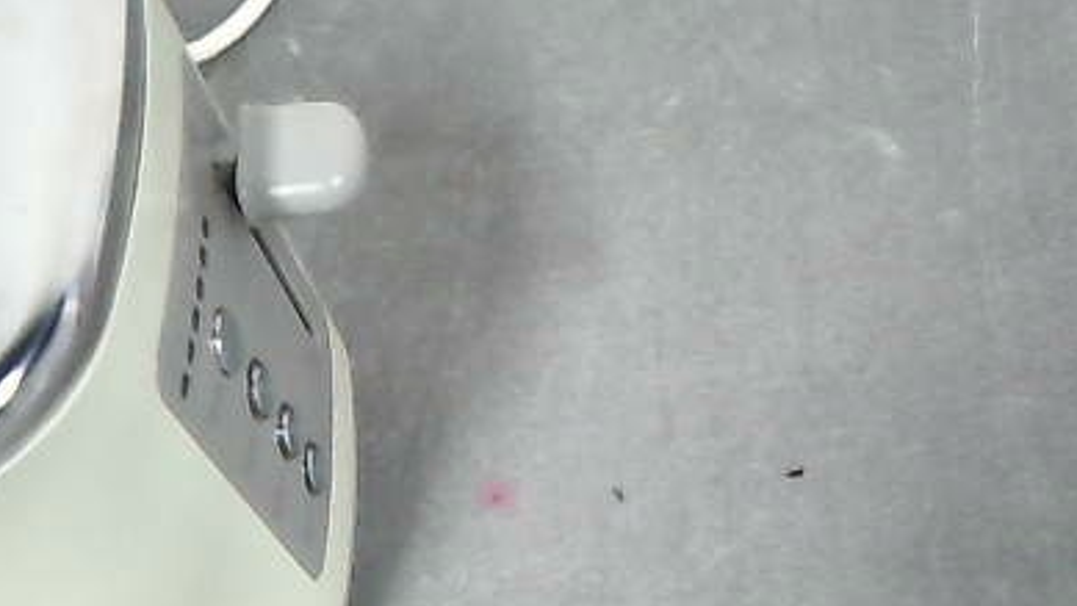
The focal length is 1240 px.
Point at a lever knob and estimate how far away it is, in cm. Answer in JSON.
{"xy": [300, 156], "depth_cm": 27.6}
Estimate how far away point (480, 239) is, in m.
0.421
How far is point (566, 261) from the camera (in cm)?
41.3
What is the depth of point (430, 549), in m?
0.376
